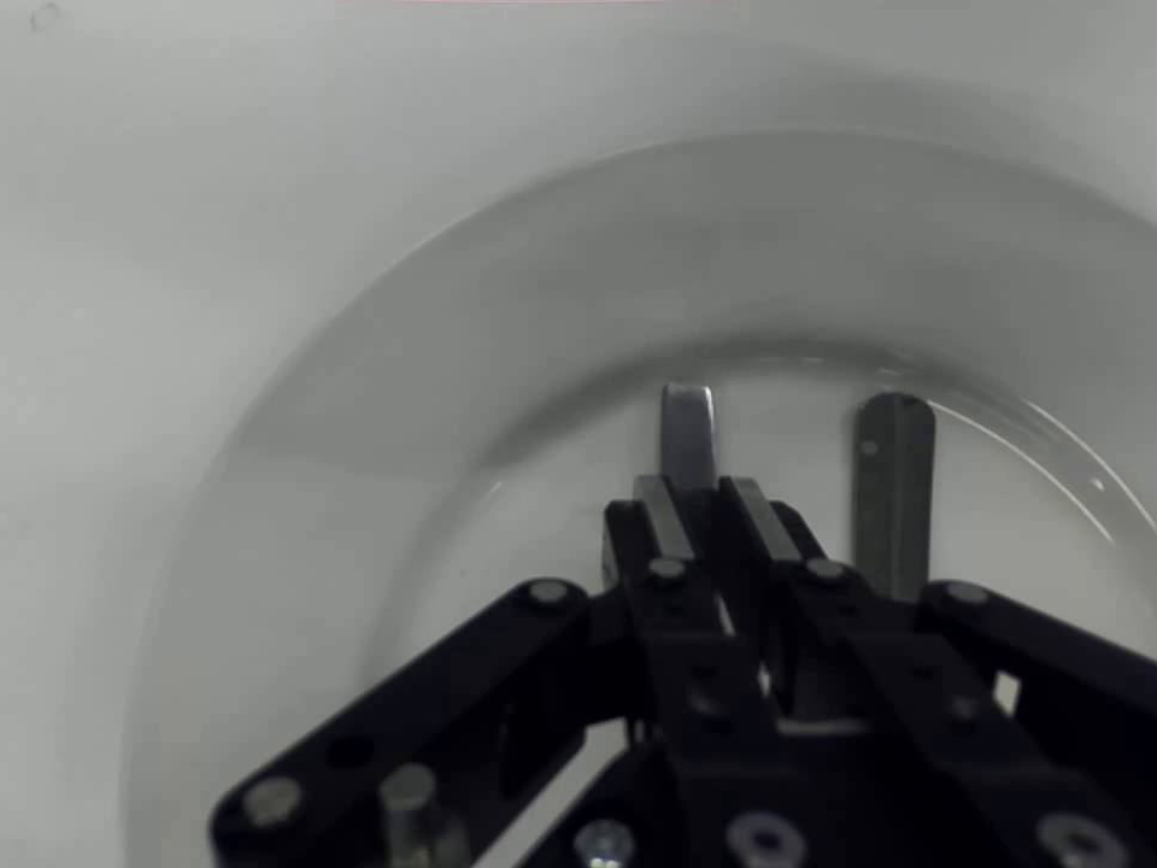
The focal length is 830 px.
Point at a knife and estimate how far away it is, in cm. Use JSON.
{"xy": [688, 430], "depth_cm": 17.3}
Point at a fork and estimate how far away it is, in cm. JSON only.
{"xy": [894, 493], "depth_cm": 17.1}
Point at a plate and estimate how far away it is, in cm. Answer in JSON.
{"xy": [318, 458], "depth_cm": 16.2}
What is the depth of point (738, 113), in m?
0.19
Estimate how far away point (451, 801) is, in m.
0.10
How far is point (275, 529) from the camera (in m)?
0.16
